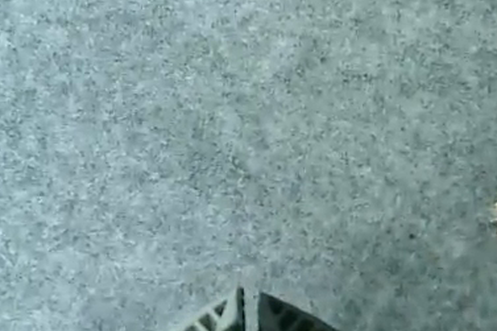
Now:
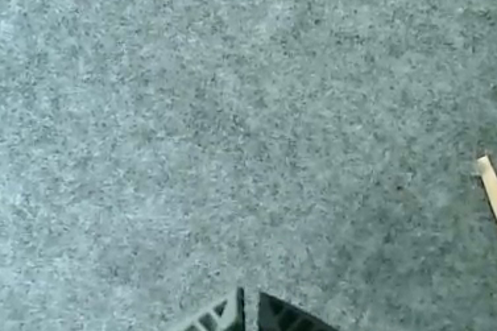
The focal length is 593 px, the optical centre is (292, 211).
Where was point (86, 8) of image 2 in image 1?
[79, 44]
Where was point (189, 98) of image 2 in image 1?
[185, 138]
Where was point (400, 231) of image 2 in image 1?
[413, 284]
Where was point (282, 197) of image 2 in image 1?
[284, 245]
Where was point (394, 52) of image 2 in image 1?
[405, 91]
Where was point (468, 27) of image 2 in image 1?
[483, 66]
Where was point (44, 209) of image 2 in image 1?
[24, 256]
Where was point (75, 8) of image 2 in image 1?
[68, 44]
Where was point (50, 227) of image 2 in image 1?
[30, 276]
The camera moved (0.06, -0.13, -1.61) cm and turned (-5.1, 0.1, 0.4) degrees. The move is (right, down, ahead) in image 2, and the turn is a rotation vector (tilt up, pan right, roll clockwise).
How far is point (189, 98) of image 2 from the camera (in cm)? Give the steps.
In image 1: (185, 138)
Lens distortion: small
Corrected for the turn = (185, 138) rotated by (5.1, -0.1, -0.4) degrees = (182, 84)
Parallax in y = 84 - 98 = -14 px
Pixels from centre = 84 - 211 = -127 px
Depth = (focal length · move down - pixels from centre · move ahead) / parallax = (593 · (-0.13) - (-127) · (-1.61)) / (-14) = (-77.09 - 204.47) / (-14) = -281.56 / (-14) = 20.1 cm
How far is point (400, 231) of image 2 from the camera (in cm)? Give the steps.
In image 1: (413, 284)
Lens distortion: small
Corrected for the turn = (413, 284) rotated by (5.1, -0.1, -0.4) degrees = (411, 230)
Parallax in x = 411 - 400 = 11 px
Pixels from centre = 411 - 292 = 119 px
Depth = (focal length · move right - pixels from centre · move ahead) / parallax = (593 · 0.06 - 119 · (-1.61)) / 11 = (35.58 - (-191.59)) / 11 = 227.17 / 11 = 20.7 cm
